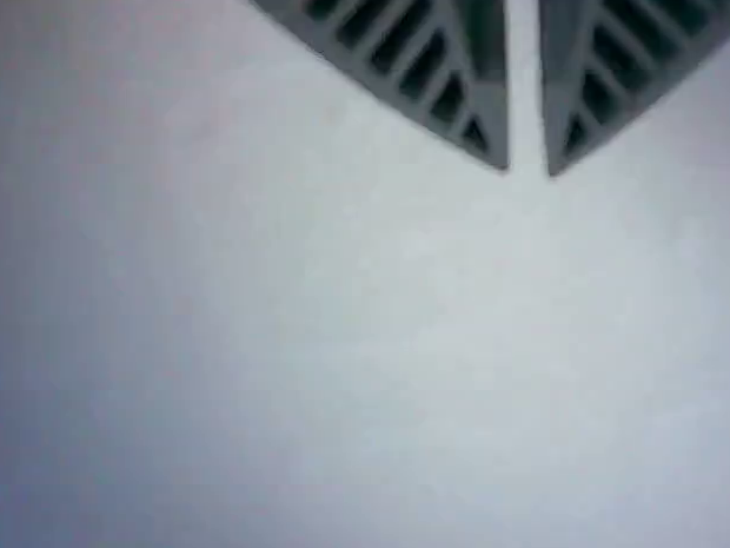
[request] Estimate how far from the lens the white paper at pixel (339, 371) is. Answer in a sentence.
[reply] The camera sees the white paper at pixel (339, 371) at a depth of 18 centimeters.
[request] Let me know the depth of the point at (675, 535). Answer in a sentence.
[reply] The point at (675, 535) lies at roughly 17 centimeters from the camera.
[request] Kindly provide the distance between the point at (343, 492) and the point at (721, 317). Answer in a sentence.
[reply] Going straight from the point at (343, 492) to the point at (721, 317) covers 16 centimeters.
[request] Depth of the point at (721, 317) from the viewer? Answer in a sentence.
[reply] The point at (721, 317) lies at roughly 21 centimeters from the camera.
